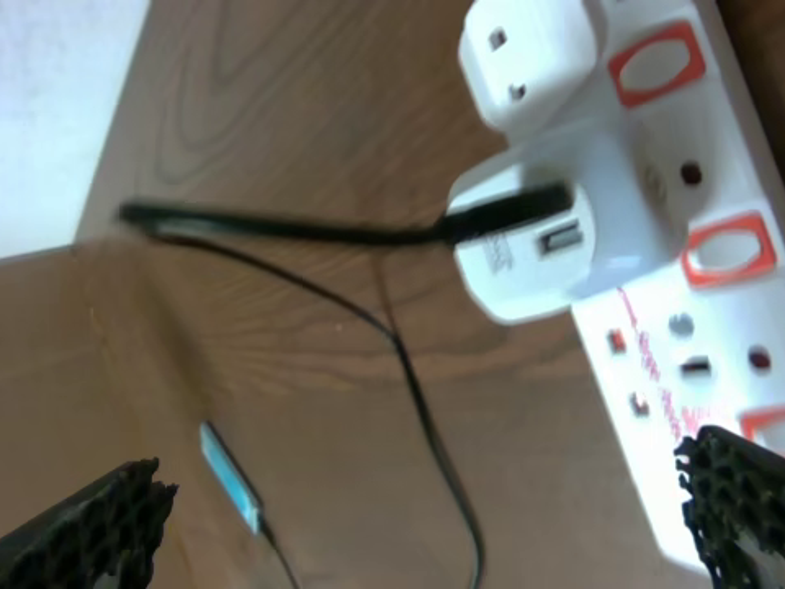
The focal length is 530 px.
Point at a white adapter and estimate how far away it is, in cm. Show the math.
Pixel: (561, 259)
Edges: (460, 265), (652, 177)
Size in pixels = sqrt((652 - 460)^2 + (265 - 177)^2) = 211 px
Actual size ≈ 6.1 cm
Distance from the camera = focal length * actual size / size in pixels = 530 * 6.1 / 211 = 15.3 cm
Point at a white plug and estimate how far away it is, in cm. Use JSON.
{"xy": [529, 49], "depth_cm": 16.1}
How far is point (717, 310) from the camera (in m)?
0.147
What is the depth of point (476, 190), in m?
0.156
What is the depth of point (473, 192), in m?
0.157
